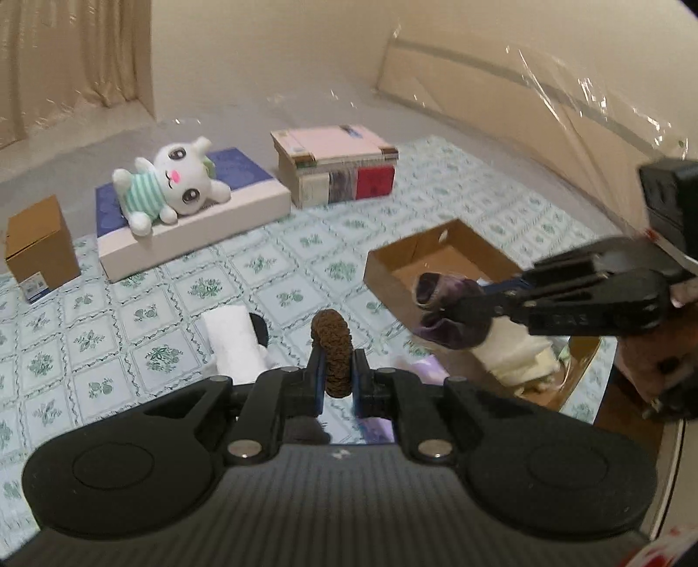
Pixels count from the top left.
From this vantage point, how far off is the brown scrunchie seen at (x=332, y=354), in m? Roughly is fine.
Around 0.14 metres.
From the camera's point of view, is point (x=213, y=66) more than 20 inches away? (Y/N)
Y.
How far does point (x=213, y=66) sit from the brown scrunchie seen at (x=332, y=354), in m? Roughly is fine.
Around 1.36 metres.
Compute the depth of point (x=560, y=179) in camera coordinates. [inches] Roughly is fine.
Around 42 inches.
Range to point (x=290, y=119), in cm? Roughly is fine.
Around 107 centimetres.
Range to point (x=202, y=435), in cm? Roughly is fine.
Around 6 centimetres.
